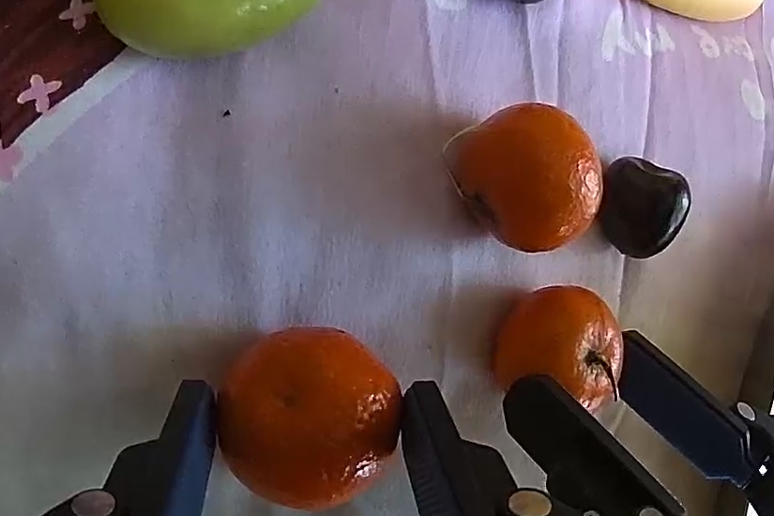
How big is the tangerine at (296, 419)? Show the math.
Real size: about 3.3 cm
Edges: (219, 419), (399, 419)
Size in pixels = 399 - 219 = 180 px
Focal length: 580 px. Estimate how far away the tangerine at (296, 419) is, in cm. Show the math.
Distance = focal length * real size / size in pixels = 580 * 3.3 / 180 = 10.6 cm
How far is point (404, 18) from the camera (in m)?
0.12
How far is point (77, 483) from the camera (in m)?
0.10
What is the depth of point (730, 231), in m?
0.15
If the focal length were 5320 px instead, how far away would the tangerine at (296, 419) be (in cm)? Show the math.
Distance = focal length * real size / size in pixels = 5320 * 3.3 / 180 = 97.5 cm
